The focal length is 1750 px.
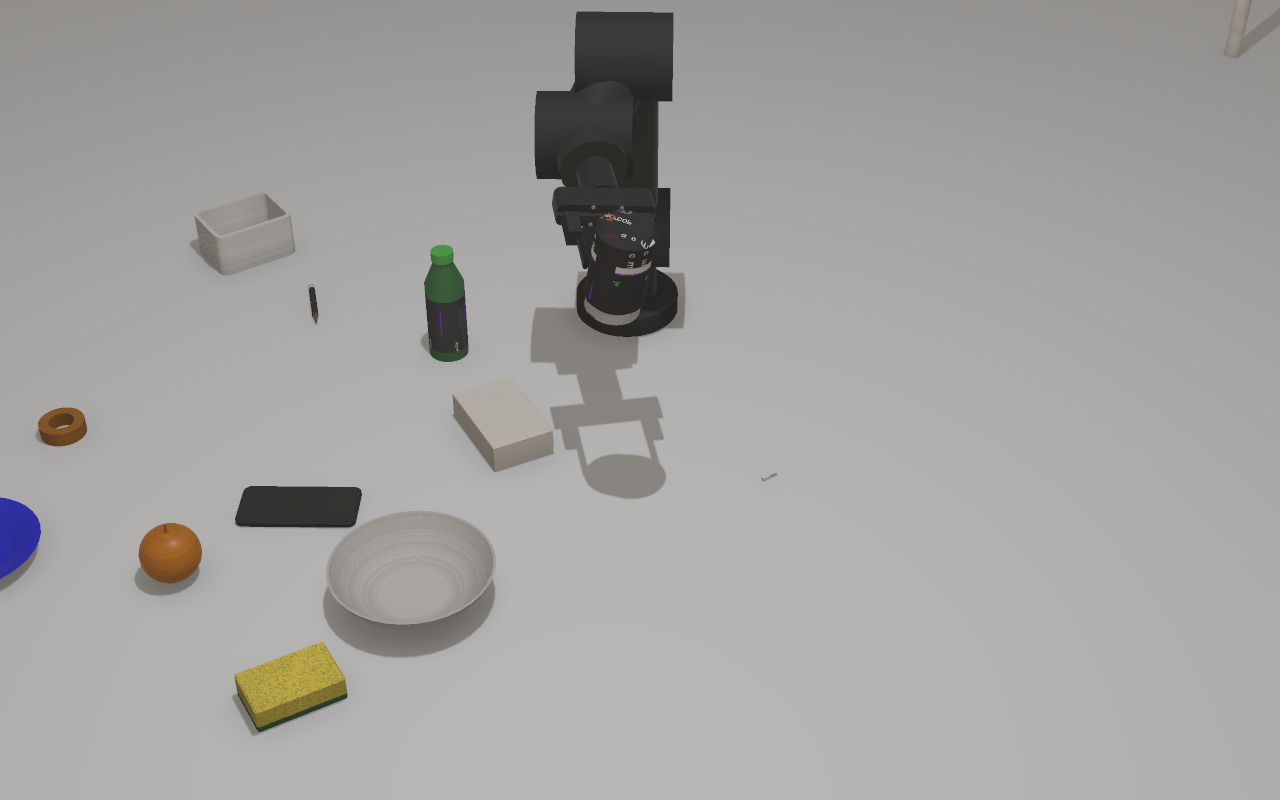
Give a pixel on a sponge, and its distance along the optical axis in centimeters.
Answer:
[290,686], 185.8 centimeters

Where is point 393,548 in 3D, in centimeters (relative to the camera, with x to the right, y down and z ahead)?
(-29.0, 17.4, 205.7)

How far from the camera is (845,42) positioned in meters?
3.201

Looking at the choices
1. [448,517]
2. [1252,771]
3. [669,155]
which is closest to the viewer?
[1252,771]

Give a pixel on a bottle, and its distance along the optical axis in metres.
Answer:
(445, 307), 2.336 metres

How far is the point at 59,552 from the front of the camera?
207.4 centimetres

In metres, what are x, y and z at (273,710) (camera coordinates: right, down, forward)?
(-0.385, 0.326, 1.839)

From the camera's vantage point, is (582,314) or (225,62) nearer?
(582,314)

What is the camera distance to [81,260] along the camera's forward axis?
2594 mm

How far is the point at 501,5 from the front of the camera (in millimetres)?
3327

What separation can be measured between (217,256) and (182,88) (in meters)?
0.625

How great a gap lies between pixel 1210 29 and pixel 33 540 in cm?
229.8

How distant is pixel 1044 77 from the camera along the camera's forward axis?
308.9cm

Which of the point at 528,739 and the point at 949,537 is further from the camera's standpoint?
the point at 949,537

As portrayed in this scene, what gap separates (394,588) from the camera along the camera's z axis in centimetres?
202.0

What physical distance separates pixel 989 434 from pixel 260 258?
1.088m

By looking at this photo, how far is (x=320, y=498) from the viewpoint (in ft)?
7.029

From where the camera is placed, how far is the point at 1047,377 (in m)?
2.364

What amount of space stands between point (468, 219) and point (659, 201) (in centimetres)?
43.6
